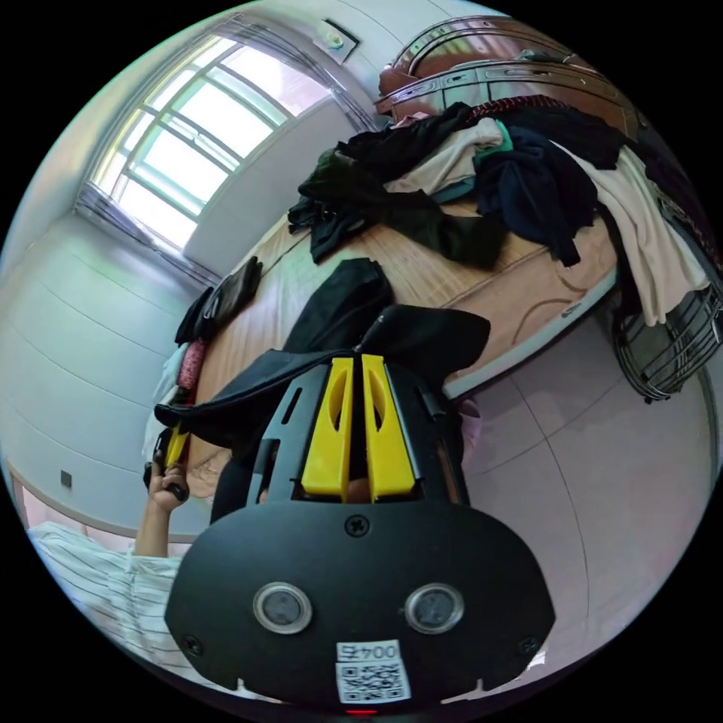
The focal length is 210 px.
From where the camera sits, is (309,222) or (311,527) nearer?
(311,527)

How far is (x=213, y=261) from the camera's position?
2.10m

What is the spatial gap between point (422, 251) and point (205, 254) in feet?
9.57

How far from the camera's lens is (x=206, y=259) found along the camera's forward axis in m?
2.05

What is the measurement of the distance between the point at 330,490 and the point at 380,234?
0.61m

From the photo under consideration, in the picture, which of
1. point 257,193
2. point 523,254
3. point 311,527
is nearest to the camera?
point 311,527

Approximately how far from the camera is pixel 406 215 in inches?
16.98

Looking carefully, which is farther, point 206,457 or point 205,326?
point 205,326

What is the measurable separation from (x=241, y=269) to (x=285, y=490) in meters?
1.30

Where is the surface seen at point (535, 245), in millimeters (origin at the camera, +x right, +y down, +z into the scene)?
(289, -209, 251)

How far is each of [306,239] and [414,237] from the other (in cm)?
61.5

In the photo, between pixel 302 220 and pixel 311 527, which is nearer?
pixel 311 527

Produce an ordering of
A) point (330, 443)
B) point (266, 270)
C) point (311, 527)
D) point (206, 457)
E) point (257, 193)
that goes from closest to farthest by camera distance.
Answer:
point (311, 527) < point (330, 443) < point (206, 457) < point (266, 270) < point (257, 193)

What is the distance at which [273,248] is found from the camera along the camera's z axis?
1102mm

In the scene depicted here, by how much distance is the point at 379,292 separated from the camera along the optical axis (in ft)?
1.31

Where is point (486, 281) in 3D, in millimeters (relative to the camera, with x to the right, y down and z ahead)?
(197, -141, 290)

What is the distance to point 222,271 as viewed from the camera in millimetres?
2235

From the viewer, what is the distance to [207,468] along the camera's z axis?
702 mm

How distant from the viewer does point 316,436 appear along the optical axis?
2.92 inches

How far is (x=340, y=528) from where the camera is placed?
0.04 meters

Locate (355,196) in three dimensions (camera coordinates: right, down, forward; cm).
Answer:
(-2.8, -51.7, 51.4)

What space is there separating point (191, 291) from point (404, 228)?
3040 millimetres

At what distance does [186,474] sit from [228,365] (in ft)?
2.17
